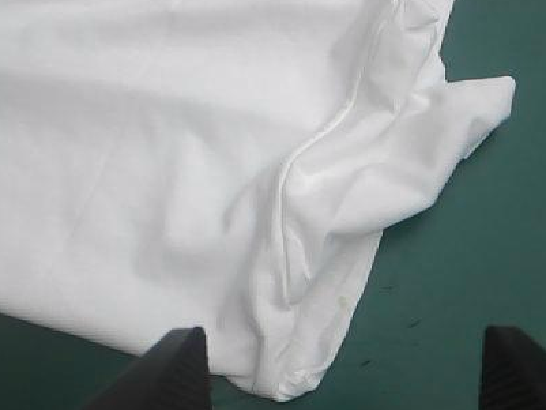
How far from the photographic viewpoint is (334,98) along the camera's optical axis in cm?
38.7

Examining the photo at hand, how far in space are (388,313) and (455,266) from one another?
4.6cm

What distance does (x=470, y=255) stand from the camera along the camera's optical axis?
36.6 cm

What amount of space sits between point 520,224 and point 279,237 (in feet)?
0.455

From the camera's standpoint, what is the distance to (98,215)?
0.383m

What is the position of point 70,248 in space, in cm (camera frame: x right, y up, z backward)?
(-10.9, -2.4, -37.8)

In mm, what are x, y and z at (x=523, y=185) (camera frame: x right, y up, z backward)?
(143, 11, -375)

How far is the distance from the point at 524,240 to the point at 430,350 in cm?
8.2

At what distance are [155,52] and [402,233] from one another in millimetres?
179

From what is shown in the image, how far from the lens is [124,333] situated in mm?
362

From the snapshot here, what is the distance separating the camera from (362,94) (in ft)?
1.241

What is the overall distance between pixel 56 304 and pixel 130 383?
0.287 m

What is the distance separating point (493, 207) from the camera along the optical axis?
37.2 centimetres

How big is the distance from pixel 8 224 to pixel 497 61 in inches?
11.64

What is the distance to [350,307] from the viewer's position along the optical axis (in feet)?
1.179

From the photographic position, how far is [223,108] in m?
0.390

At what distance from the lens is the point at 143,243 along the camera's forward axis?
0.376 m

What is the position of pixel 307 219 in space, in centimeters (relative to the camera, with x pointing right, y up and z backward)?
(1.7, -0.8, -33.9)
